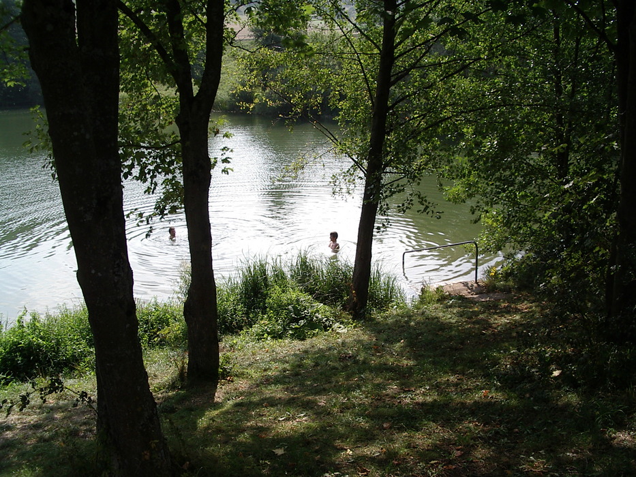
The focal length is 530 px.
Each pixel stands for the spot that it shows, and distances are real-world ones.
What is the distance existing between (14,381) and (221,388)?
382 centimetres

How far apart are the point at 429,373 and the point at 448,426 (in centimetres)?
164

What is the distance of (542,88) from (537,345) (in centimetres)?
523

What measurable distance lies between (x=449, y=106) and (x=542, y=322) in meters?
4.73

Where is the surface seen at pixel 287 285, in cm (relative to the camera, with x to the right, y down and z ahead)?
(-70, 108, 1197)

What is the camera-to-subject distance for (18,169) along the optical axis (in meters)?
27.1

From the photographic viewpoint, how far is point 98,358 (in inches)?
135

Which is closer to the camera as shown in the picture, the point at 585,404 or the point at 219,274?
the point at 585,404

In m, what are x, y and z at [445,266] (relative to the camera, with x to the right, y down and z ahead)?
(3.89, 0.86, 16.02)

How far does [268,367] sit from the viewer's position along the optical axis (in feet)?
24.1

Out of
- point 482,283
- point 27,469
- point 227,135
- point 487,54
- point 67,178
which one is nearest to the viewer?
point 67,178

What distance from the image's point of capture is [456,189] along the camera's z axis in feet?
38.0

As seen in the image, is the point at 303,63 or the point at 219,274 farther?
the point at 219,274

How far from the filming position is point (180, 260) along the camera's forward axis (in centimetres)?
1639

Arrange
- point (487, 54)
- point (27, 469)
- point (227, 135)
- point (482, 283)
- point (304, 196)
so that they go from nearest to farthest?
1. point (27, 469)
2. point (227, 135)
3. point (487, 54)
4. point (482, 283)
5. point (304, 196)

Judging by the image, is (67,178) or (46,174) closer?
(67,178)

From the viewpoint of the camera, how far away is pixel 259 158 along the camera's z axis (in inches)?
1216

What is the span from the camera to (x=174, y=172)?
7.67 metres

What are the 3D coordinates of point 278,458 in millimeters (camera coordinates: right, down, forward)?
(-313, 1742, 4164)

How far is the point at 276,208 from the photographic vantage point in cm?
2197

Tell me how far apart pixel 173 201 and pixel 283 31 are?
2894 millimetres

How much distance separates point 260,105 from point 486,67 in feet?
124

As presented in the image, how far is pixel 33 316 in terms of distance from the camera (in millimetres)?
10016
